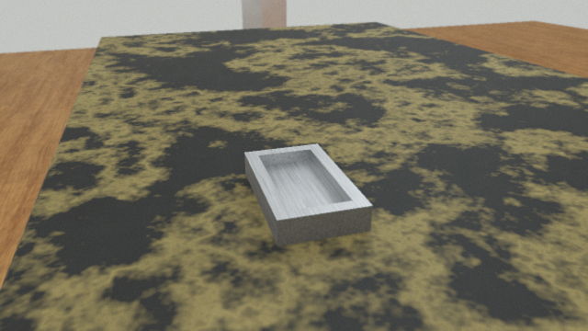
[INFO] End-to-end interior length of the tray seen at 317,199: 8 centimetres
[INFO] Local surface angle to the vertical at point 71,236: 90°
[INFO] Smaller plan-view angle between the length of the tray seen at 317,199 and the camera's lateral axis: 74°
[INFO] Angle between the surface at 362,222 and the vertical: 0°
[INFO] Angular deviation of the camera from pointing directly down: 66°
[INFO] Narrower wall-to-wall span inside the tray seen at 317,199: 4 centimetres
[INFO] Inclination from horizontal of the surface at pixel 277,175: 0°
